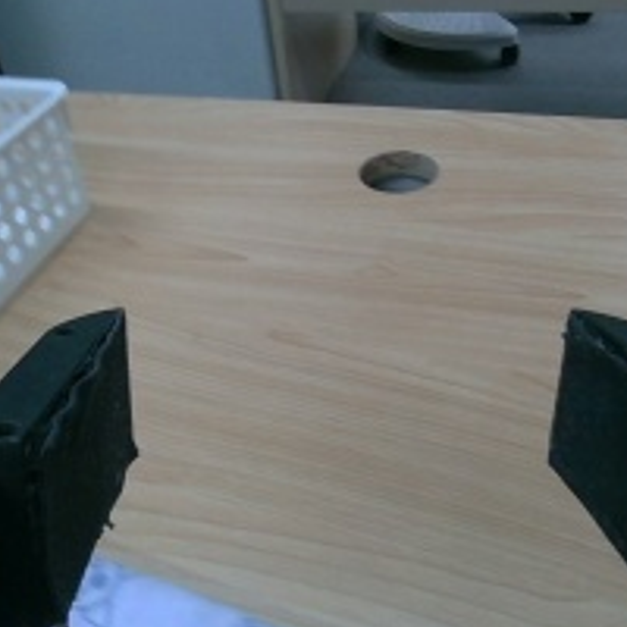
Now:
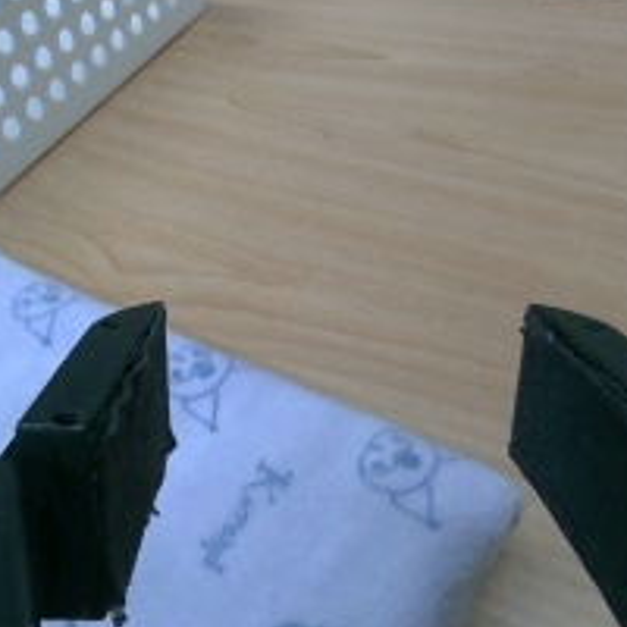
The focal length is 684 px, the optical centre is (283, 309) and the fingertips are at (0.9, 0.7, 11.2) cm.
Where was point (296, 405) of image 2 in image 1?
[172, 605]
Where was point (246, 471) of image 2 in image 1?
out of view
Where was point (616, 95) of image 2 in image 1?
[425, 292]
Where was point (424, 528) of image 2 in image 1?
out of view
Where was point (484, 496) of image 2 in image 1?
out of view
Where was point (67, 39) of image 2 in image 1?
out of view
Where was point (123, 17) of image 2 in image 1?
[35, 222]
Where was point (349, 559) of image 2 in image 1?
out of view
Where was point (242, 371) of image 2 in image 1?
[130, 578]
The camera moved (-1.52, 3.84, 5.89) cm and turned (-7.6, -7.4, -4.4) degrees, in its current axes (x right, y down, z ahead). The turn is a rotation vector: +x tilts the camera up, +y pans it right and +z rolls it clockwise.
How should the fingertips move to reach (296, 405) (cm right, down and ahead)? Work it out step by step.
In image 1: (172, 605)
Lens distortion: small
Without the rotation = (172, 605) rotated by (7.6, 7.4, 4.4) degrees = (247, 494)
Shift in y = 494 − 405 = 89 px
Pixels from centre = 494 − 309 = 185 px
Depth = (focal length × move down − pixels from centre × move ahead) ÷ shift = (684 × 3.84 − 185 × 5.89) ÷ 89 = (2626.56 − 1089.65) ÷ 89 = 1536.91 ÷ 89 = 17.3 cm
Right of the camera = (x − centre x) × depth ÷ focal length = (296 − 283) × 17.3 ÷ 684 = 0.3 cm
Down from the camera = (y − centre y) × depth ÷ focal length = (405 − 309) × 17.3 ÷ 684 = 2.4 cm
Offset = (right, down, depth) − fingertips = (0.3, 2.4, 17.3) − (0.9, 0.7, 11.2) = (-0.6, 1.7, 6.1) cm
If I closed now, would that point be between the fingertips? no
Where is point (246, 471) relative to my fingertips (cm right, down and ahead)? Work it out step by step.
In image 1: out of view, so can't triangulate
Depth ≈ 15.6 cm
Right of the camera = (x − centre x) × depth ÷ focal length = (246 − 283) × 15.6 ÷ 684 = -0.8 cm
Down from the camera = (y − centre y) × depth ÷ focal length = (471 − 309) × 15.6 ÷ 684 = 3.7 cm
Offset = (right, down, depth) − fingertips = (-0.8, 3.7, 15.6) − (0.9, 0.7, 11.2) = (-1.7, 3.0, 4.4) cm
If I closed now, would that point be between the fingertips? no
